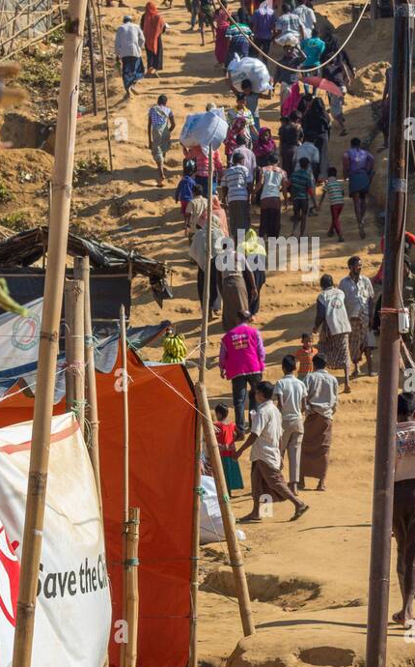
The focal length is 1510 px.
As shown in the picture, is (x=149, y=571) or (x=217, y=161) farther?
(x=217, y=161)

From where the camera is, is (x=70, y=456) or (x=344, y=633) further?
(x=344, y=633)

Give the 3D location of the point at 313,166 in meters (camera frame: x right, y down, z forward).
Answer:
(1.76, -2.77, 25.10)

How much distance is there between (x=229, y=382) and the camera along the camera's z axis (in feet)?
70.5

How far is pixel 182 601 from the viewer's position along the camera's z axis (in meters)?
13.1

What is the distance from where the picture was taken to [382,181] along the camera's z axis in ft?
89.5

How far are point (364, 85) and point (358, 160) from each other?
8.13 meters

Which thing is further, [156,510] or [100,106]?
[100,106]

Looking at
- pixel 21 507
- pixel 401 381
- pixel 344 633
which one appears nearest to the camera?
pixel 21 507

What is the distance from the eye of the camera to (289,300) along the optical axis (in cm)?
2368

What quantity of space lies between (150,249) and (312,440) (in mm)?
8265

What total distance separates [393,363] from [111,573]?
4805 millimetres

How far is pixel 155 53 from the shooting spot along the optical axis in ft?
104

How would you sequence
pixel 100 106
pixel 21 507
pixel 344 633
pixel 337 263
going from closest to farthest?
pixel 21 507 → pixel 344 633 → pixel 337 263 → pixel 100 106

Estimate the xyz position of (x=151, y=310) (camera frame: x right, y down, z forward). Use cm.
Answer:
(-88, -36, 2375)

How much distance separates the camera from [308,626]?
12.6m

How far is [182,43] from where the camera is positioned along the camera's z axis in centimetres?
3513

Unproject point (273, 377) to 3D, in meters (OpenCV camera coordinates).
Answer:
(0.91, 0.60, 20.81)

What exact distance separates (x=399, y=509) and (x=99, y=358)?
9.36ft

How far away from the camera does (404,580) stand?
40.9 ft

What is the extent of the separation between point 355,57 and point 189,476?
2220cm

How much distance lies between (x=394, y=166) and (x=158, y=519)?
537cm

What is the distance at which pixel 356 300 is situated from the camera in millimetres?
20338
